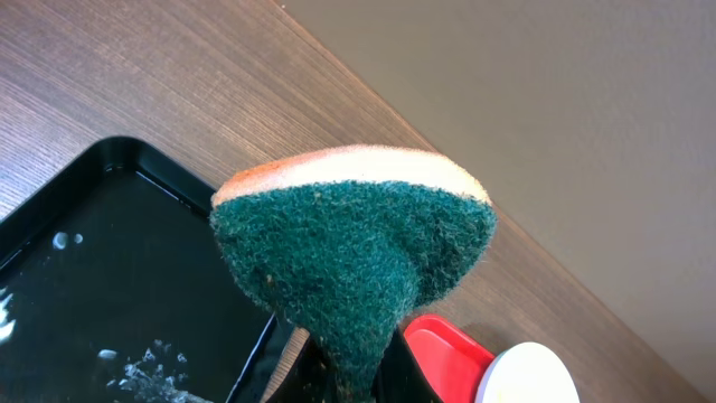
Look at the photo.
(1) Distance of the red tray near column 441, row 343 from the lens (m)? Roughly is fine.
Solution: 0.40m.
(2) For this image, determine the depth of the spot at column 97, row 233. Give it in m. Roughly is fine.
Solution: 0.25m.
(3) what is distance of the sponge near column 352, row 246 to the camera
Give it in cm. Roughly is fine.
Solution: 6cm.
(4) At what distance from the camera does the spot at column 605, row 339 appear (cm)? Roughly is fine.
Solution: 62cm.
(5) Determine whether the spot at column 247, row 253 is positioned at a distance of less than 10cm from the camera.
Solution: Yes.
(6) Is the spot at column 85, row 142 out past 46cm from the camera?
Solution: No.
